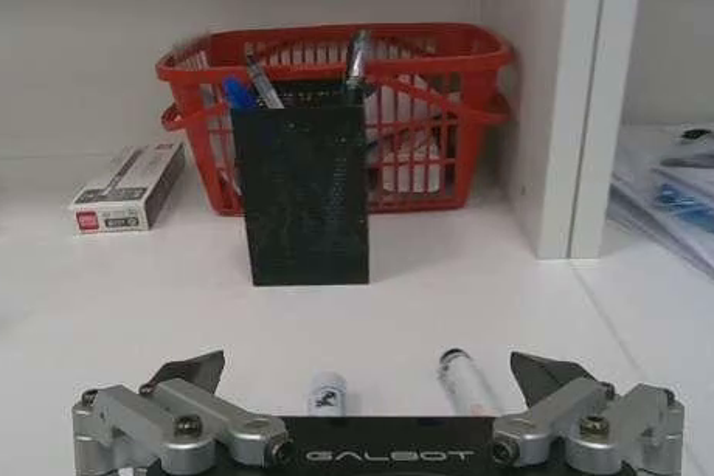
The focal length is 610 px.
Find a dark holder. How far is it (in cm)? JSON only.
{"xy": [300, 151], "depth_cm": 33.0}
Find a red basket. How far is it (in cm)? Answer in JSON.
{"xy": [433, 103], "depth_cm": 39.1}
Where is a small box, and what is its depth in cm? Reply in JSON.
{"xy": [120, 200], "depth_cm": 44.7}
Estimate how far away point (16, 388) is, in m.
0.29
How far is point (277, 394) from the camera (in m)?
0.28
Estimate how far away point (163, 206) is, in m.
0.49
